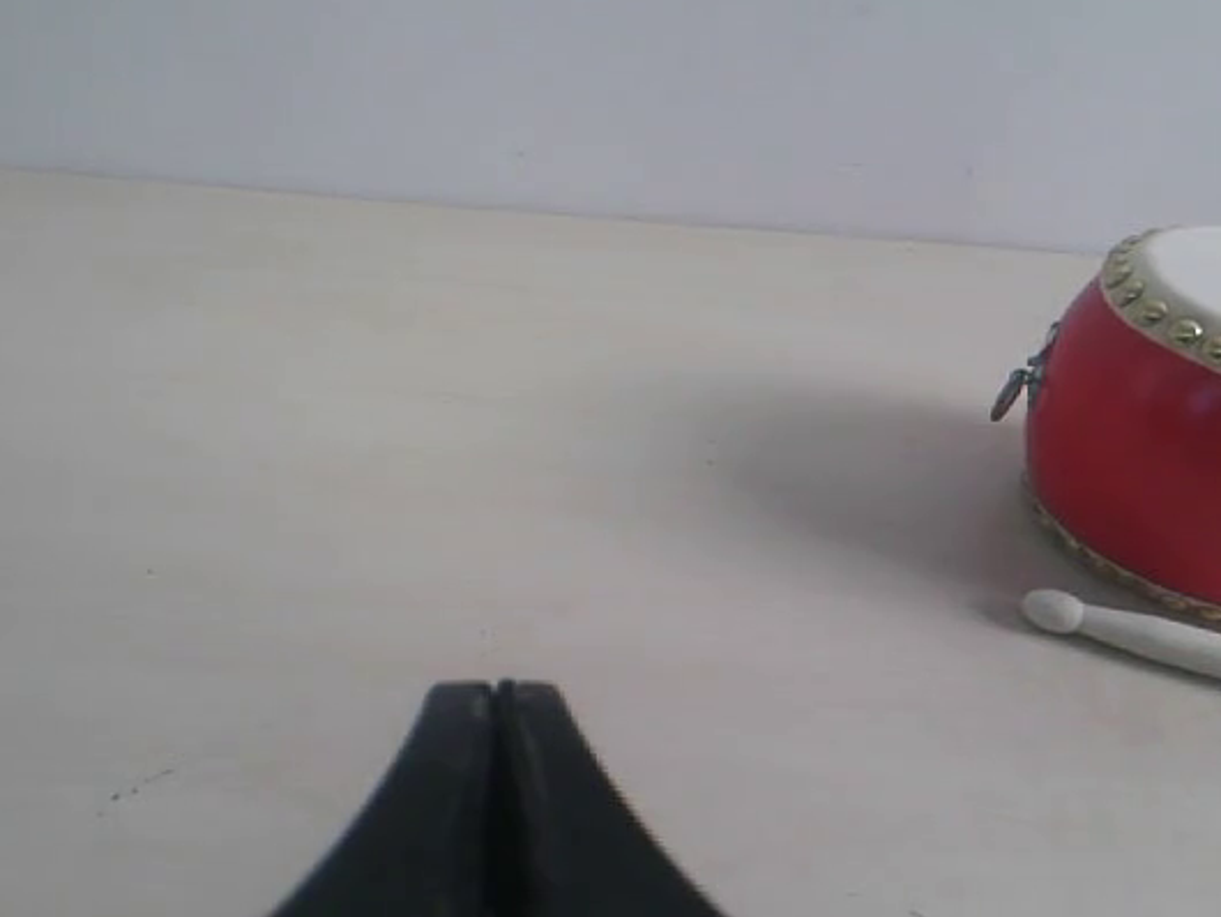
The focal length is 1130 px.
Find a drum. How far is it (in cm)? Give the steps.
Position in the image: (1143, 434)
Edges: (1113, 247), (1113, 570)
Size in pixels = 570 - 247 = 323 px
Actual size ≈ 11.8 cm
Distance = focal length · actual size / size in pixels = 1130 · 11.8 / 323 = 41.3 cm
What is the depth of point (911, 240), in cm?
67.6
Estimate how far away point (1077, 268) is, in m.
0.657
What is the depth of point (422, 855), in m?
0.082
